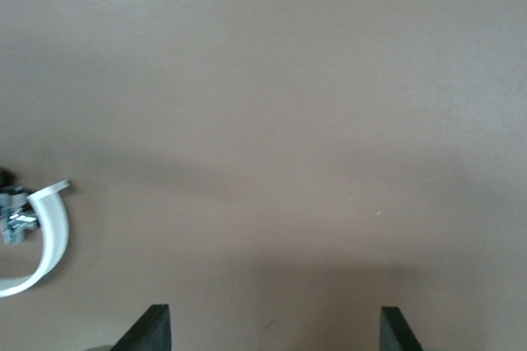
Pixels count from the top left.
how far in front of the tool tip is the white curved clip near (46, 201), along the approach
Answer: 19.0 centimetres along the approach axis.
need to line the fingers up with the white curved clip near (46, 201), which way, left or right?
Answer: From what I can see, left.
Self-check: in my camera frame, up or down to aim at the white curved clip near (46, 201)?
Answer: Needs to go up.
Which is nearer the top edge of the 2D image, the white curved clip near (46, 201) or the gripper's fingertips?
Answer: The white curved clip near (46, 201) is nearer the top of the 2D image than the gripper's fingertips.
